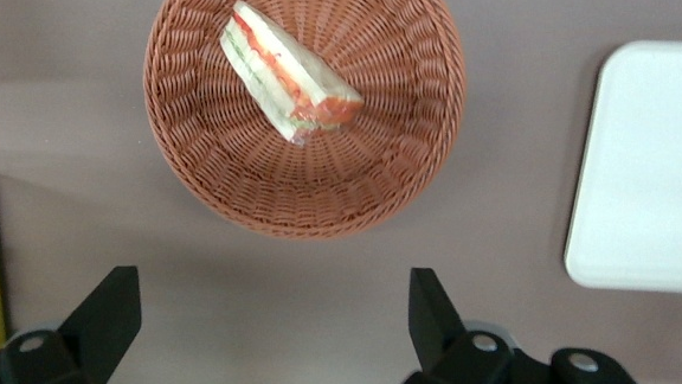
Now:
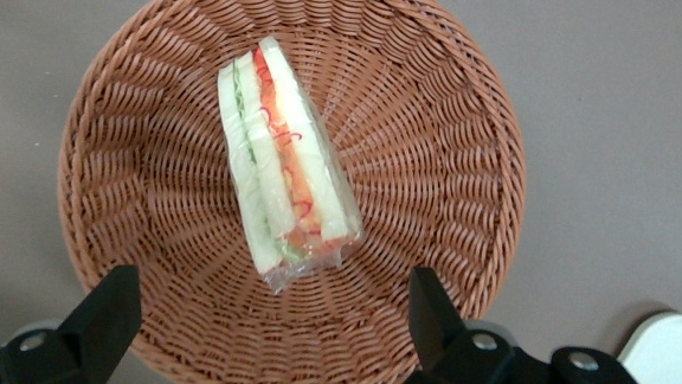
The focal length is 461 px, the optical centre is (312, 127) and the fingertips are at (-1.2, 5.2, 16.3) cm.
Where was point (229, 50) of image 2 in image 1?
[219, 22]
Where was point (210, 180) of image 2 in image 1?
[251, 111]
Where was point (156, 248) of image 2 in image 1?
[241, 169]
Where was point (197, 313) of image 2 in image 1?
[286, 197]
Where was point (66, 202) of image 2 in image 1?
[173, 162]
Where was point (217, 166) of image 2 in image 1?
[250, 100]
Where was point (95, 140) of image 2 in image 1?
[170, 119]
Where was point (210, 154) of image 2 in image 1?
[242, 95]
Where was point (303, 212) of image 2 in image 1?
[297, 96]
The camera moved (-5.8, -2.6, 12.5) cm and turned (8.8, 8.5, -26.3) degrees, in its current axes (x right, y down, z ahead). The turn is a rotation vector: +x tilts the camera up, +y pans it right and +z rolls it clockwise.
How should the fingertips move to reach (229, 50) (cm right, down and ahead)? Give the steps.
Same point in image 1: (219, 22)
Lens distortion: small
Without the rotation = (219, 22) rotated by (-8.8, -8.5, 26.3) degrees = (193, 44)
Shift in x = 193 − 229 = -36 px
Pixels from centre = 193 − 312 = -119 px
Depth = (focal length × move right − pixels from centre × move ahead) / shift = (461 × (-5.8) − (-119) × 12.5) / (-36) = (-2673.8 − (-1487.5)) / (-36) = -1186.3 / (-36) = 33.0 cm
Right of the camera = (x − centre x) × depth / focal length = (229 − 312) × 33.0 / 461 = -5.9 cm
Down from the camera = (y − centre y) × depth / focal length = (50 − 127) × 33.0 / 461 = -5.5 cm
Offset = (right, down, depth) − fingertips = (-5.9, -5.5, 33.0) − (-1.2, 5.2, 16.3) = (-4.7, -10.7, 16.7) cm
Between the fingers? no
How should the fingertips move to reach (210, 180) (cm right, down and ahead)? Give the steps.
Same point in image 1: (251, 111)
Lens distortion: small
Without the rotation = (251, 111) rotated by (-8.8, -8.5, 26.3) degrees = (179, 138)
Shift in y = 138 − 180 = -42 px
Pixels from centre = 138 − 127 = 11 px
Depth = (focal length × move down − pixels from centre × move ahead) / shift = (461 × (-2.6) − 11 × 12.5) / (-42) = (-1198.6 − 137.5) / (-42) = -1336.1 / (-42) = 31.8 cm
Right of the camera = (x − centre x) × depth / focal length = (210 − 312) × 31.8 / 461 = -7.0 cm
Down from the camera = (y − centre y) × depth / focal length = (180 − 127) × 31.8 / 461 = 3.7 cm
Offset = (right, down, depth) − fingertips = (-7.0, 3.7, 31.8) − (-1.2, 5.2, 16.3) = (-5.8, -1.5, 15.5) cm
Between the fingers? no
